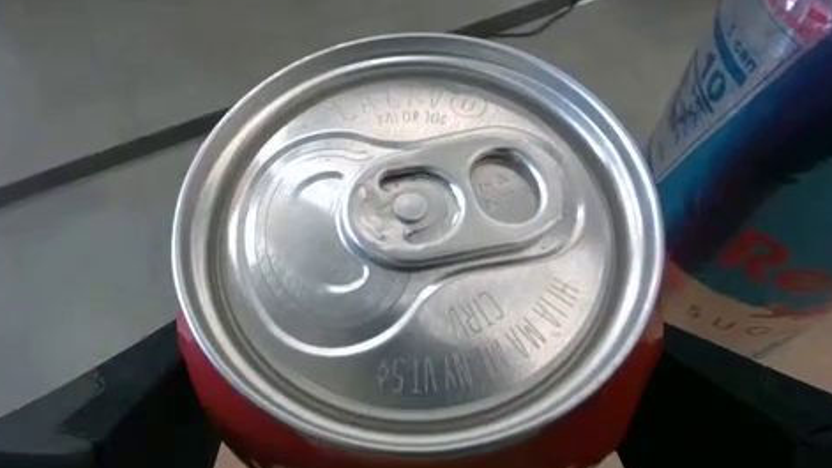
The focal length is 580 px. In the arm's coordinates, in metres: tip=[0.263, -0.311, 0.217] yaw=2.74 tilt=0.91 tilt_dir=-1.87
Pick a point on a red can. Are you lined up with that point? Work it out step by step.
Red can: at (416, 331)
Going straight down, the gripper lands at: (426, 331)
Error right in the image ≈ 0.000 m
Error up in the image ≈ -0.016 m
Image right, in the arm's axes = (cos(yaw), sin(yaw)) = (cos(2.74), sin(2.74)) = (-0.920, 0.391)
Image up, in the arm's axes = (-sin(yaw), cos(yaw)) = (-0.391, -0.920)
Move = error right * image right + error up * image up = 0.000 * (-0.920, 0.391) + (-0.016) * (-0.391, -0.920) = (0.006, 0.015) m
Target = tip + move = (0.263, -0.311) + (0.006, 0.015) = (0.269, -0.296) m
Distance to move = sqrt(0.006^2 + 0.015^2) = 0.016 m
Lined up (within 0.02 m)? 0.016 < 0.02, so yes
